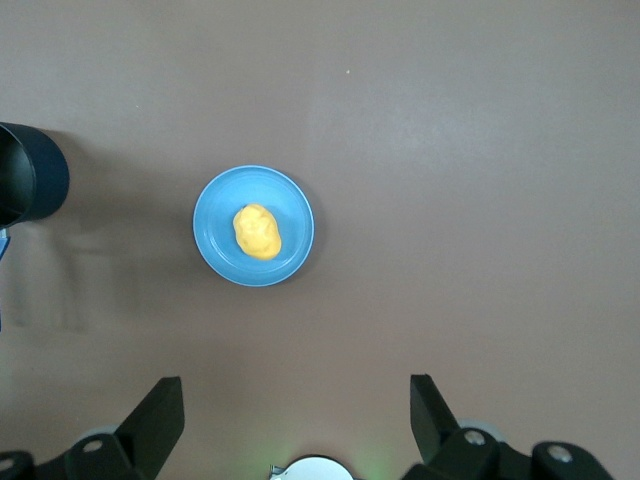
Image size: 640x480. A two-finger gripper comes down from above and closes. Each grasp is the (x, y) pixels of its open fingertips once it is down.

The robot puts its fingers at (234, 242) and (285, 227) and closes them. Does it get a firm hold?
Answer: Yes

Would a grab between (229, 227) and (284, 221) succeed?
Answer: Yes

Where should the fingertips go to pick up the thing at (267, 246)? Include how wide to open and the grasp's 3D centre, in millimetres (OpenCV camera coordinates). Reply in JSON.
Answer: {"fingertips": [[233, 237], [284, 227]], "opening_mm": 86, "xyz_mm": [-102, -15, 624]}

